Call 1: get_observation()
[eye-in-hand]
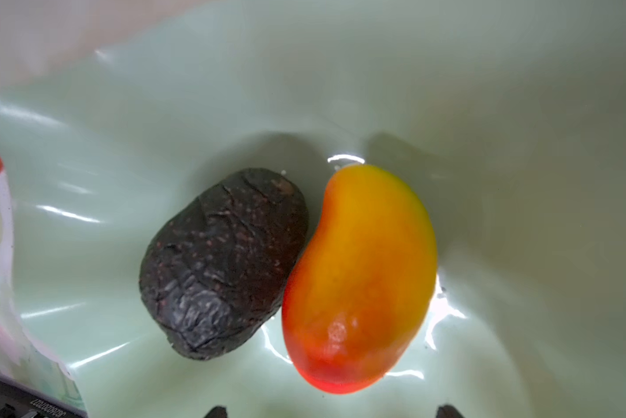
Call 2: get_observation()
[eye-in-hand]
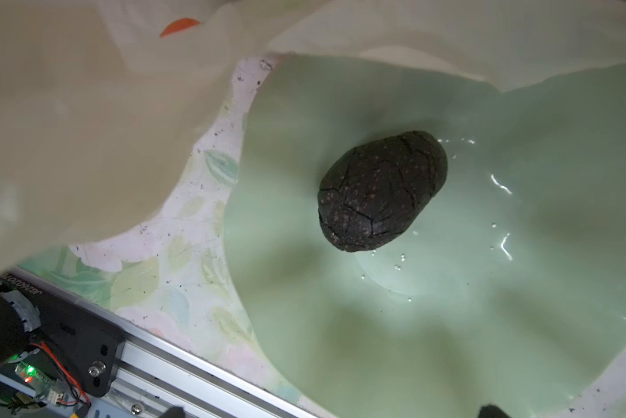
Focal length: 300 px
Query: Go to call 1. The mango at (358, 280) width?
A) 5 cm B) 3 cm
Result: A
